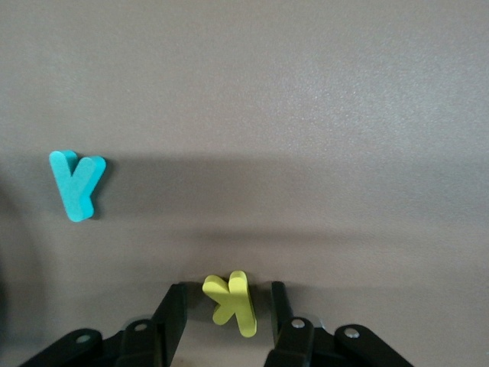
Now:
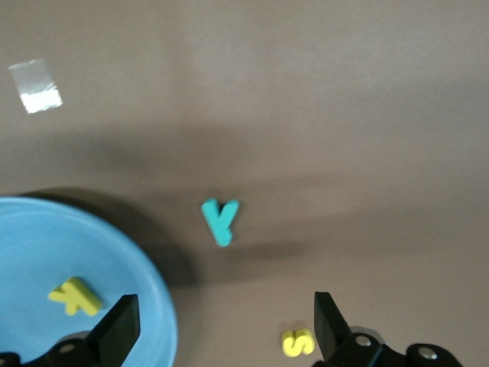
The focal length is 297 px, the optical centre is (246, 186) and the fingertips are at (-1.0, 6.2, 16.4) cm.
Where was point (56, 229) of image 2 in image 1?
out of view
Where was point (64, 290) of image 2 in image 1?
out of view
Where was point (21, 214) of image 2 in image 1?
out of view
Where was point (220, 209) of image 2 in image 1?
[75, 165]
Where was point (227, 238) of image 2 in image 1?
[84, 210]
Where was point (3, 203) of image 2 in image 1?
out of view
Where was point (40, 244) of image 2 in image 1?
out of view
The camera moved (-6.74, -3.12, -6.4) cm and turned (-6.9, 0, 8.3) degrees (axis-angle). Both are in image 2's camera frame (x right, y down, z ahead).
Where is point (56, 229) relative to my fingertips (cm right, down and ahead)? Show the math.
In image 1: out of view, so can't triangulate
Estimated depth ≈ 20.9 cm
Right of the camera = (x - centre x) * depth / focal length = (56 - 246) * 20.9 / 297 = -13.4 cm
Down from the camera = (y - centre y) * depth / focal length = (229 - 186) * 20.9 / 297 = 3.0 cm
From the fingertips = (right, down, depth) - fingertips = (-13.4, 3.0, 20.9) - (-1.0, 6.2, 16.4) = (-12.4, -3.2, 4.5) cm
If I closed now, would that point be between the fingertips? no
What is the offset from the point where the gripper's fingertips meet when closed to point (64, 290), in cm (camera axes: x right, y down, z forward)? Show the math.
In image 1: out of view, so can't triangulate
Estimated depth ≈ 21.7 cm
Right of the camera ≈ -13.5 cm
Down from the camera ≈ 7.6 cm
From the fingertips = (right, down, depth) - fingertips = (-13.5, 7.6, 21.7) - (-1.0, 6.2, 16.4) = (-12.5, 1.4, 5.3) cm
If I closed now, would that point be between the fingertips? no
